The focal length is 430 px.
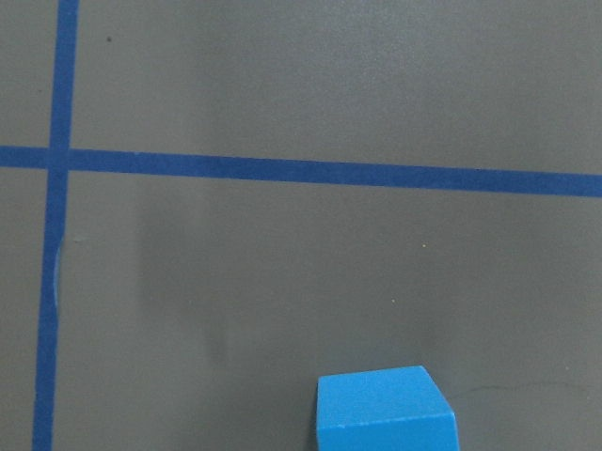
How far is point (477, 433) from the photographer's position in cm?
20.0

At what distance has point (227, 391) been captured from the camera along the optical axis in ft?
0.670

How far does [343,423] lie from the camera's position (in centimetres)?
15.4

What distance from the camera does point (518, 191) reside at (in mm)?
197

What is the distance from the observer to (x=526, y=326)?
198 millimetres

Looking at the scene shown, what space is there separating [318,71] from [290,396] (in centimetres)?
15.2

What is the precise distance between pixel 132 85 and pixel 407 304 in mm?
165

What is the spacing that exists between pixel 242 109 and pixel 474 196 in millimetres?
114

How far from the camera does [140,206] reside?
0.205 m

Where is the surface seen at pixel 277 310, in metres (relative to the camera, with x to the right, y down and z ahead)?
(-0.011, 0.041, 0.203)

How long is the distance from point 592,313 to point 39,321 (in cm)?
25.9

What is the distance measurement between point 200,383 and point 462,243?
0.138 m

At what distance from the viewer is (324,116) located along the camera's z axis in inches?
7.89

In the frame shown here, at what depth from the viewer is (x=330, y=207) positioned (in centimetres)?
20.1

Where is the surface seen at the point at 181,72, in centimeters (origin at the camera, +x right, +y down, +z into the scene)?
(-5.6, -7.1, 20.3)

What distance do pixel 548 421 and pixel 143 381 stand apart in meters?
0.190

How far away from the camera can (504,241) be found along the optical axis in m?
0.198

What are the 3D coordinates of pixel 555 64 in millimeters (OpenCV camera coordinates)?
(115, -72, 196)
